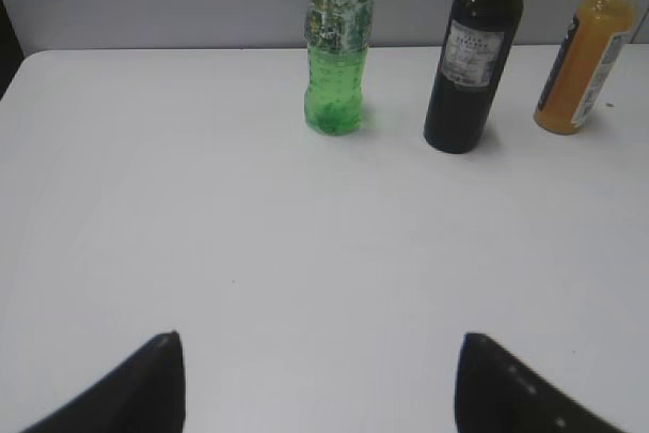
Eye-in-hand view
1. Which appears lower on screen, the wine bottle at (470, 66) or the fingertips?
In the photo, the fingertips appear lower than the wine bottle at (470, 66).
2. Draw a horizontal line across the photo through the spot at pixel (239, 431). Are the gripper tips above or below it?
The gripper tips appear above the spot at pixel (239, 431) in the photo.
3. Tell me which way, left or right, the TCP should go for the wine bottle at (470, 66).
Right, as far as I can tell.
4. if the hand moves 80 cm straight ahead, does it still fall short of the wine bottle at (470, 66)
No.
